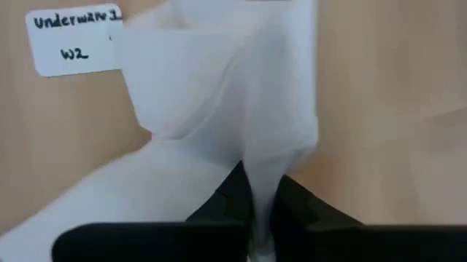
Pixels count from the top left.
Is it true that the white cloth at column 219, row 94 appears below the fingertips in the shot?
No.

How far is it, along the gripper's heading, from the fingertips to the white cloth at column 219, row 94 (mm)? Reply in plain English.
The remaining forward travel before the fingers are even with the white cloth at column 219, row 94 is 39 mm.

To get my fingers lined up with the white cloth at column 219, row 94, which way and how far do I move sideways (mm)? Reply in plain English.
The horizontal offset in the image from the tool tip to the white cloth at column 219, row 94 is 19 mm to the left.

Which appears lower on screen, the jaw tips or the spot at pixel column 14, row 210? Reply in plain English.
The spot at pixel column 14, row 210 is lower in the image.

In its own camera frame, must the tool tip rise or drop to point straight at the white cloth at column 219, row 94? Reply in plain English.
In my own camera frame, to point at the white cloth at column 219, row 94 I have to go up.

